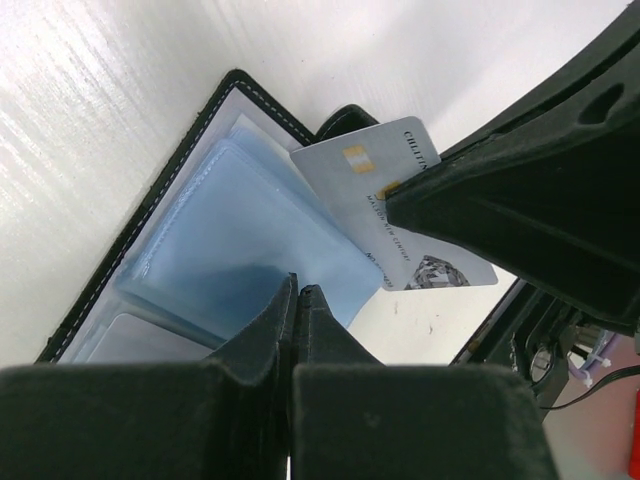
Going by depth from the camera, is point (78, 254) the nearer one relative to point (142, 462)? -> no
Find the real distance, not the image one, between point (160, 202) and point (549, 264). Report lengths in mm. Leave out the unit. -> 124
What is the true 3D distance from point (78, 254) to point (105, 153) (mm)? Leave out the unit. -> 32
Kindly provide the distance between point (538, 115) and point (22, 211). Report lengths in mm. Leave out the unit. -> 143
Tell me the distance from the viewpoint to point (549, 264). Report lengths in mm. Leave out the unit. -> 119
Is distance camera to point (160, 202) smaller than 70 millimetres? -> no
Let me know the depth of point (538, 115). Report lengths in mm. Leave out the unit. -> 101
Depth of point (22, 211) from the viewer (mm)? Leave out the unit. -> 109
